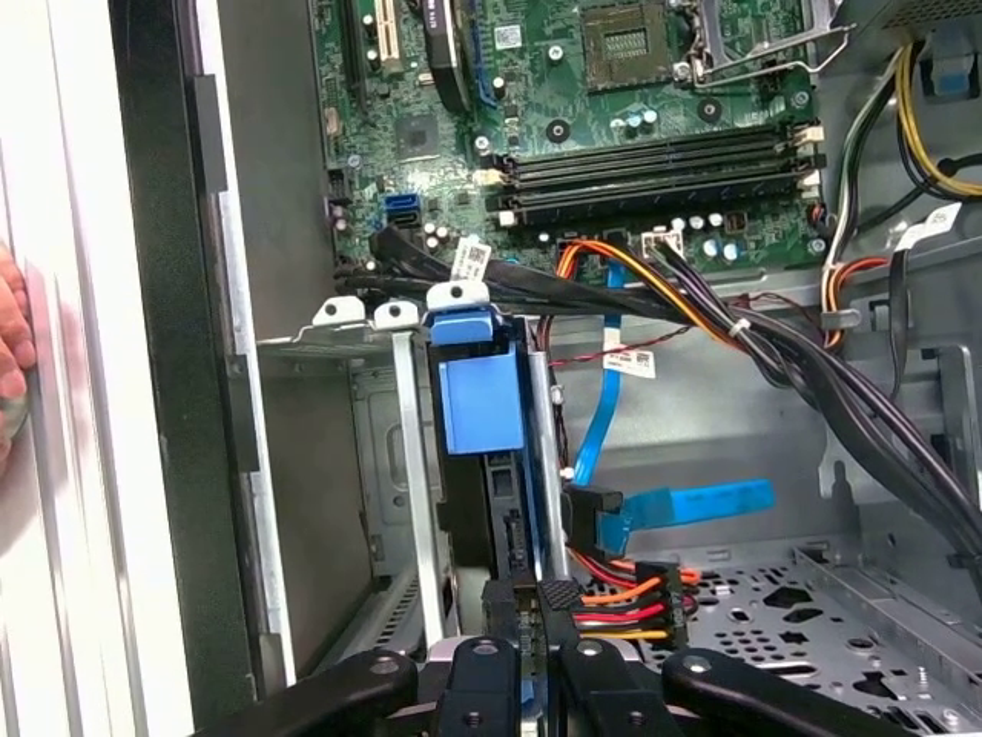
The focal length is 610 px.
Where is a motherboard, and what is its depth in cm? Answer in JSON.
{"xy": [527, 126], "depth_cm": 30.6}
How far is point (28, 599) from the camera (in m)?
0.35
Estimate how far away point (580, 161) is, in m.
0.30
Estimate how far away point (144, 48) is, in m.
0.16
